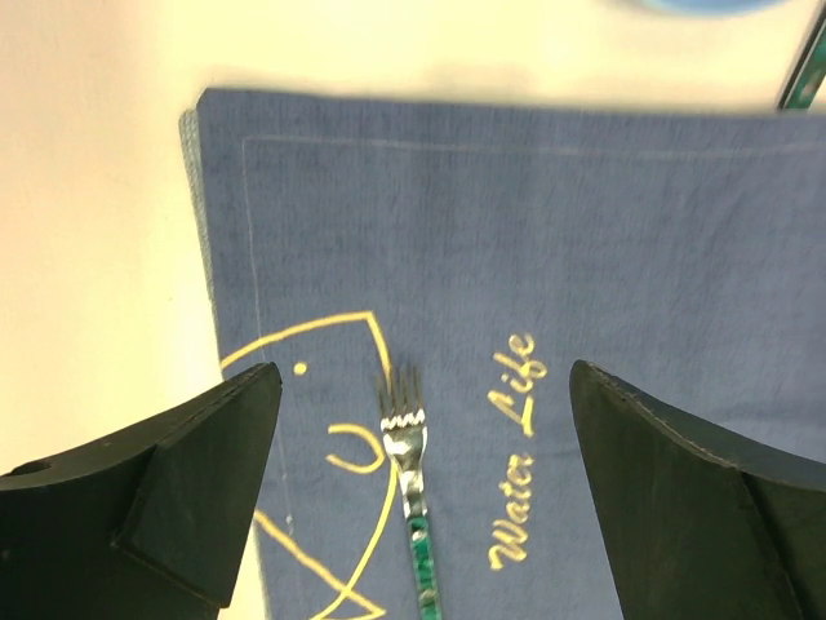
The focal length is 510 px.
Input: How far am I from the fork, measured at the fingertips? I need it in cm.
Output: 13.5 centimeters from the fingertips.
